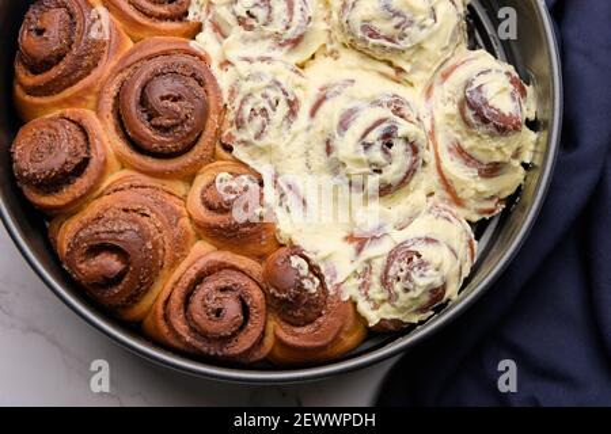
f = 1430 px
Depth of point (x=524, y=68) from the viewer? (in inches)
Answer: ~27.7 inches
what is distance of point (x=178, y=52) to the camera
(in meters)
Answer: ~0.647 meters
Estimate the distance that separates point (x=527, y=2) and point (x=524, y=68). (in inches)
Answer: ~1.5 inches
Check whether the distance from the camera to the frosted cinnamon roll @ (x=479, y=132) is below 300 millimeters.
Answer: Nope
